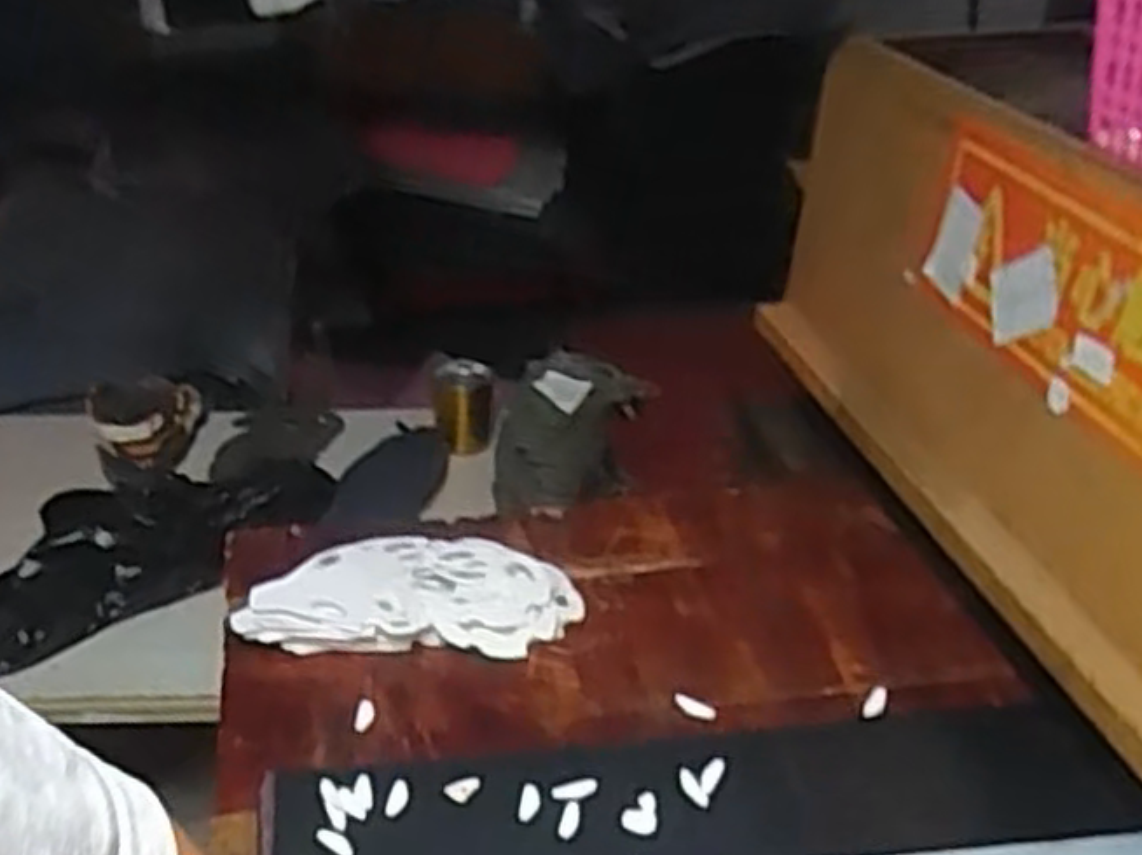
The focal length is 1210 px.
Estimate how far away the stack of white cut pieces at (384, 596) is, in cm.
95.7
